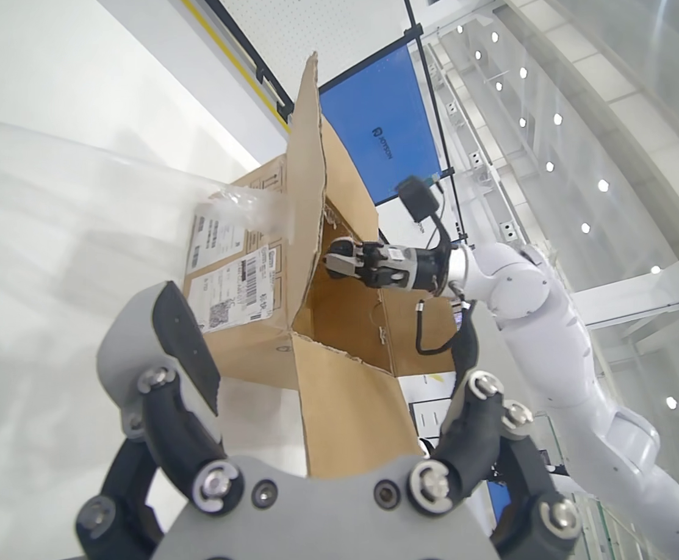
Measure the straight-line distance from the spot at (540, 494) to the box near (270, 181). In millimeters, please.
~345 mm
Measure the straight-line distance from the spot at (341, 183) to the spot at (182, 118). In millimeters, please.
~263 mm
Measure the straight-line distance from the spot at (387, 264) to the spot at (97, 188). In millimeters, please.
~331 mm
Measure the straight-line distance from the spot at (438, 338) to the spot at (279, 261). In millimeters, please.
~337 mm
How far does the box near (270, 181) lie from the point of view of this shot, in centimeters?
About 34.0 cm from the camera.
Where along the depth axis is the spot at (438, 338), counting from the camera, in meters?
The depth is 0.503 m.
